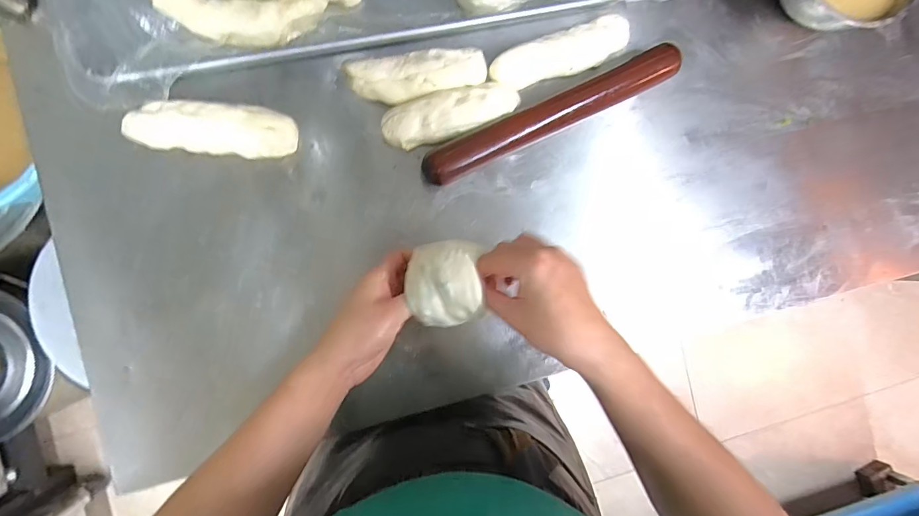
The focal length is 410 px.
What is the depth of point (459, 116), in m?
0.440
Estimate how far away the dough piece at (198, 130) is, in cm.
42.5
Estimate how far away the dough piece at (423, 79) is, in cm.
45.1
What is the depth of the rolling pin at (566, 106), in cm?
47.2
